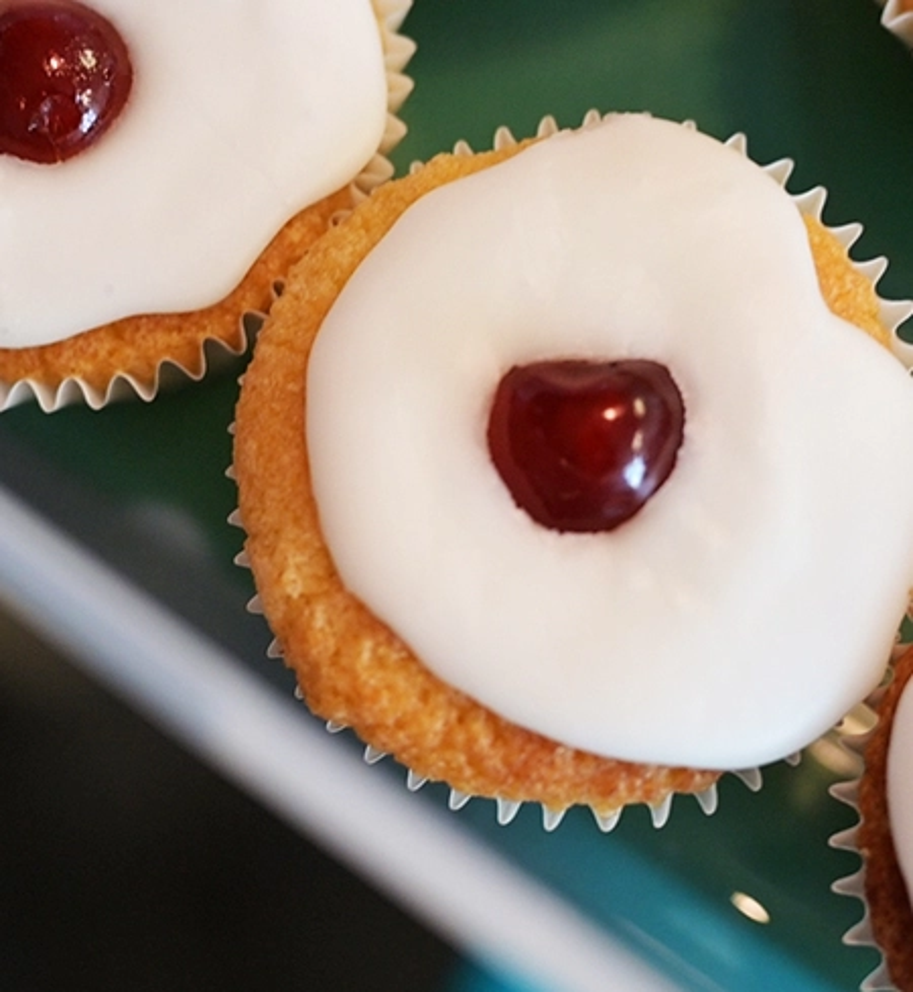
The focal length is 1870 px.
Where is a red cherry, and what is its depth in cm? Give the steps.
Pixel: (585, 439)
Endpoints: (492, 459), (682, 416)
Size in the image = sqrt((682 - 492)**2 + (459 - 416)**2) = 195 px
Physical size ~ 1.8 cm
Depth = focal length * physical size / size in the image = 1870 * 1.8 / 195 = 17.3 cm
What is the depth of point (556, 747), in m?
0.18
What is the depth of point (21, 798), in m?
0.23
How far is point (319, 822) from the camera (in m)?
0.20
